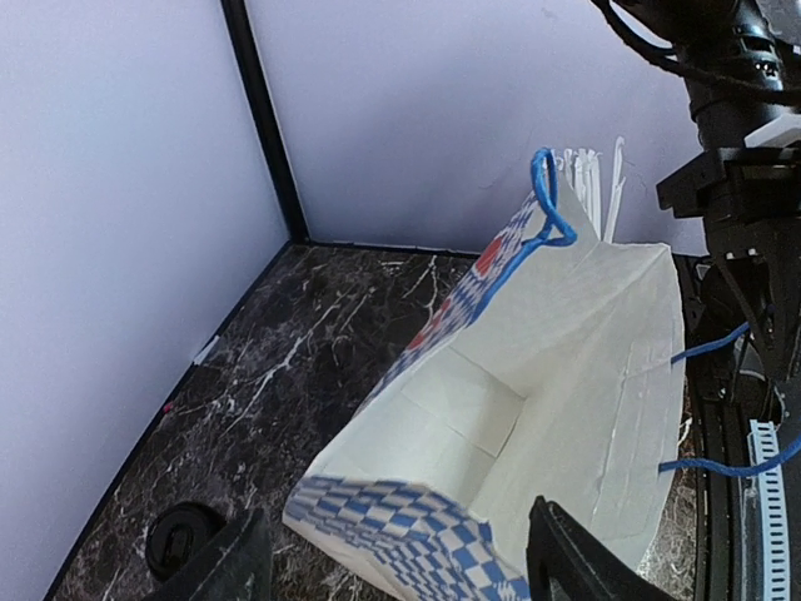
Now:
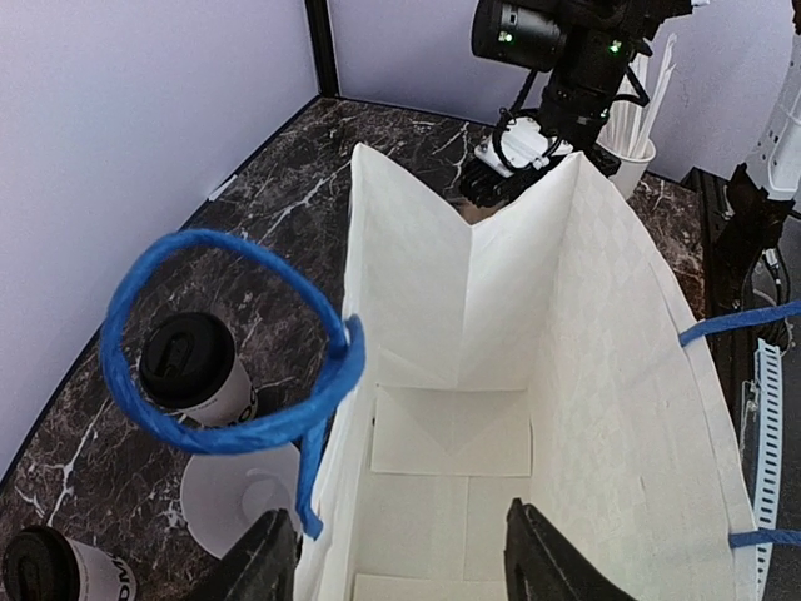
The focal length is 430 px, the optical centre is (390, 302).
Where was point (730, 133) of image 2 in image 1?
hidden
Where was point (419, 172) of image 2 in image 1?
[393, 319]
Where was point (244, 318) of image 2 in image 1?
[240, 489]
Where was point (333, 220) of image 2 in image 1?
[314, 382]
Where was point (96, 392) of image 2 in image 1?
[109, 561]
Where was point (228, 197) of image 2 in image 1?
[212, 362]
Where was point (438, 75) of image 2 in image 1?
[401, 209]
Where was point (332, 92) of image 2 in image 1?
[301, 235]
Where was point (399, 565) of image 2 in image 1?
out of view
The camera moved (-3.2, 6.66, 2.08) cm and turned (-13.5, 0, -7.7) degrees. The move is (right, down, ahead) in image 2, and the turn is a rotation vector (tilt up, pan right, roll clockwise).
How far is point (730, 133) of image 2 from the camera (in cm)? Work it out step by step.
In image 1: hidden, so can't triangulate
Estimated depth ≈ 51.7 cm
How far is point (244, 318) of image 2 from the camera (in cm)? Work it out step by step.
In image 1: (240, 489)
Lens distortion: too large to triangulate
Estimated depth ≈ 47.7 cm
